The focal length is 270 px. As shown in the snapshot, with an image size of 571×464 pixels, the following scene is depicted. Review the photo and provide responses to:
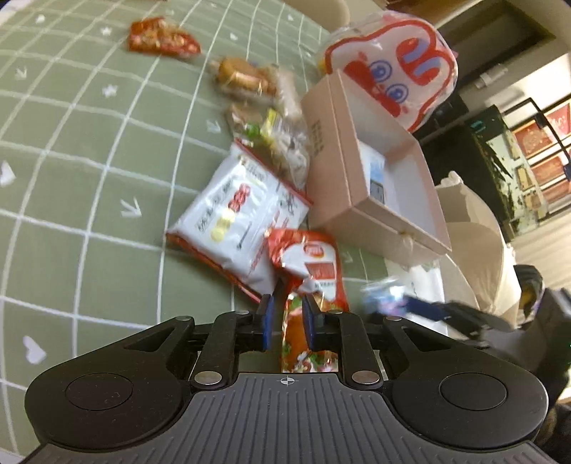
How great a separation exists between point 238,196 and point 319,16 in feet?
2.593

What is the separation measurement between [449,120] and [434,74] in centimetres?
200.1

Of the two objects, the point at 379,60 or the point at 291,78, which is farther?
the point at 379,60

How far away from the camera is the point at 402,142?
38.7cm

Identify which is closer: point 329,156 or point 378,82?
point 329,156

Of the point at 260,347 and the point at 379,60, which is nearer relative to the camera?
the point at 260,347

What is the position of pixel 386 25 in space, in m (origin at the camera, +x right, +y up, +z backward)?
(0.151, 0.315, -0.287)

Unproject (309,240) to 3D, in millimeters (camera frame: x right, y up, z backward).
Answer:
(19, -4, -209)

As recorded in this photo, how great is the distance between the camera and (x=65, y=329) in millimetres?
100

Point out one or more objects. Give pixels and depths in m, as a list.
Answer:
- red pack (161, 36): 0.194 m
- large white snack bag (242, 210): 0.179 m
- green checked tablecloth (90, 161): 0.137 m

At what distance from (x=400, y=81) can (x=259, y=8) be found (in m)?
0.300

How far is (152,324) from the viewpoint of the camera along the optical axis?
13.4 cm

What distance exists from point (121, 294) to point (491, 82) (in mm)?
2601

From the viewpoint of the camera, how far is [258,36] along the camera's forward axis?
33.2 cm

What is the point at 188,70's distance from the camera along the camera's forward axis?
0.720 feet

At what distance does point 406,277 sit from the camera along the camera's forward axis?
329mm

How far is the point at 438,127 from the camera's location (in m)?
1.878

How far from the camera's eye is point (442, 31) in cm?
186.0
